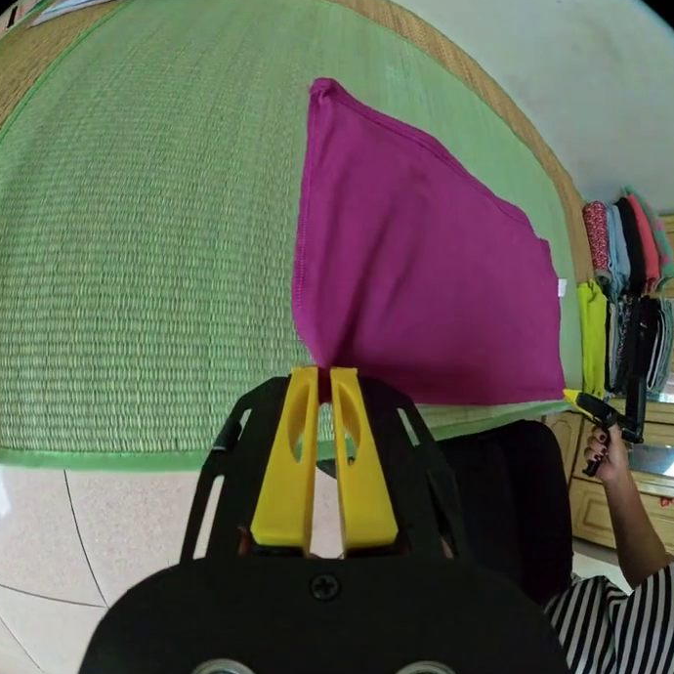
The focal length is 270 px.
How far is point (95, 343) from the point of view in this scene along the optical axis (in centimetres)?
14.8

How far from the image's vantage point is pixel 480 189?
365mm

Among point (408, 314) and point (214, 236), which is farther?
point (408, 314)

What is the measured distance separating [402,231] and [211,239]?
188 millimetres

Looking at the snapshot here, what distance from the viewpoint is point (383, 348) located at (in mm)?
253

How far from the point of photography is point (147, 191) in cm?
17.6

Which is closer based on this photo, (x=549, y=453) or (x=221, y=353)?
(x=221, y=353)

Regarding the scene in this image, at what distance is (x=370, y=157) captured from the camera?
262 millimetres

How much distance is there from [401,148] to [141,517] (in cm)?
106.4

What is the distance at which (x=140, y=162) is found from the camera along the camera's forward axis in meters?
0.173

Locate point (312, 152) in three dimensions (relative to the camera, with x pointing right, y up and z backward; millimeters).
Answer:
(-22, 184, -243)

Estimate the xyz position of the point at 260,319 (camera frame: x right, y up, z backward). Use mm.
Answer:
(-60, 14, -213)

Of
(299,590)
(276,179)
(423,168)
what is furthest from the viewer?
(423,168)

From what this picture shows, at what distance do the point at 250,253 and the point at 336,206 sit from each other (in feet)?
0.296

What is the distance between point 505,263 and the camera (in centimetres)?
38.0

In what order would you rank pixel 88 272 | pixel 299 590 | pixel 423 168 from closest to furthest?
pixel 299 590
pixel 88 272
pixel 423 168

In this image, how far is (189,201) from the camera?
0.635ft

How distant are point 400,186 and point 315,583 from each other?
1.090 feet

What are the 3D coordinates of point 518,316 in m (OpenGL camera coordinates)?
(0.285, 0.040, -0.383)

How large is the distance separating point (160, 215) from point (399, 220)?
224 millimetres

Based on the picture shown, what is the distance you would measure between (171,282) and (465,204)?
367 mm

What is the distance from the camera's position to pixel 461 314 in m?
0.312

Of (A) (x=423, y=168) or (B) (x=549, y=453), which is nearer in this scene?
(A) (x=423, y=168)
